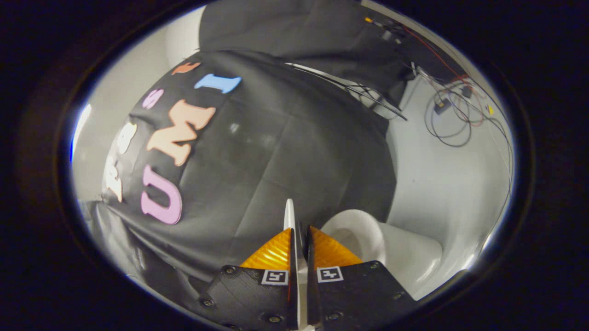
> How much distance separates the camera from the surface at (x=199, y=245)? Give it in inches. Just the number.
21.5
> Let me check the distance from the surface at (x=361, y=187) to the surface at (x=286, y=79). Give it in inches. Just the number.
32.2
> what depth is the surface at (x=232, y=93) at
Give it in inches. Just the number.
26.1
> So how far away from us is the surface at (x=286, y=79) in this picture? Give it in inches. Just the number.
29.0
